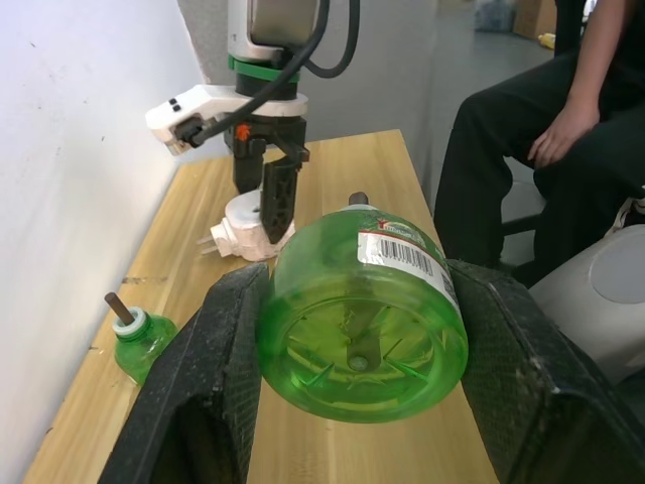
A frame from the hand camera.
Q: Work out whether the spot at column 469, row 108 or the green translucent plastic liquid bottle at pixel column 362, row 308 is the more distant one.
A: the spot at column 469, row 108
Q: What distance is the spot at column 292, row 43 from the camera at? Measure in centimetres.
A: 23.6 cm
Q: Depth to the spot at column 375, row 393, please. Measure in centimetres.
A: 8.4 cm
Q: How far are the green translucent plastic liquid bottle at pixel column 362, row 308 and the spot at column 250, row 382 from each other? Measure in centimetres.
A: 2.6 cm
Q: Please report the distance between the lens and the spot at column 53, row 333. Measure in centimetres.
A: 28.9 cm
Q: What distance separates the spot at column 351, row 325 from the spot at column 471, row 397? Measure in centimetres.
A: 3.1 cm
Q: Camera-to-spot at column 351, row 325 range? Measure in centimetres.
A: 7.9 cm
Q: From the spot at column 292, row 43, how far is the spot at column 375, row 393? Measure in centimetres.
A: 21.5 cm
